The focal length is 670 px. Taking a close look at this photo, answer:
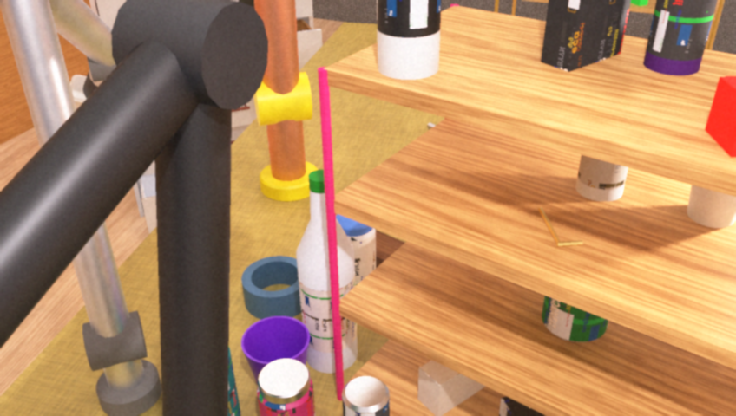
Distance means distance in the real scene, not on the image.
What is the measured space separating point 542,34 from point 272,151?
693mm

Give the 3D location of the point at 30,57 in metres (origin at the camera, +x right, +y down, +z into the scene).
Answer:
(-0.350, -0.156, 0.700)

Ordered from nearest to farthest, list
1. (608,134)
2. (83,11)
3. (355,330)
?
(608,134) < (83,11) < (355,330)

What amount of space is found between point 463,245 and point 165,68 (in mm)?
335

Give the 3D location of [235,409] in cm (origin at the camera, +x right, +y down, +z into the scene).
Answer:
(-16.9, 25.8, 86.2)

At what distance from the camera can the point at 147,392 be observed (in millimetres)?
890

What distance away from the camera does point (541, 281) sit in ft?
2.045

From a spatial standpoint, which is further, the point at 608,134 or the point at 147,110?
the point at 608,134

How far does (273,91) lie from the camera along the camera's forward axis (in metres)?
1.239

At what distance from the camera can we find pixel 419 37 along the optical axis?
2.026 feet

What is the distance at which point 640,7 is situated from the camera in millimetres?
2092

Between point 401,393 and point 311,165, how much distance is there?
61.9 centimetres

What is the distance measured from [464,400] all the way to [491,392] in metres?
0.040

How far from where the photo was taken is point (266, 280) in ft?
3.653

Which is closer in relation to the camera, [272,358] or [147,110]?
[147,110]

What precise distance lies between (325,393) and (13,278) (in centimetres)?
58.5

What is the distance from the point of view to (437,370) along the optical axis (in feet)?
2.804

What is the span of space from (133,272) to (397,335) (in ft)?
1.891

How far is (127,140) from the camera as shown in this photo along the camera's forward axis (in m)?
0.450

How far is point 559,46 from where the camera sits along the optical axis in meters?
0.645

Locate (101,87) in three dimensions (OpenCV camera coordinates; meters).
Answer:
(-0.183, -0.083, 0.465)

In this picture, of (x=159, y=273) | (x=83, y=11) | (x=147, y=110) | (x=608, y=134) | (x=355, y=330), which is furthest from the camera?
(x=355, y=330)
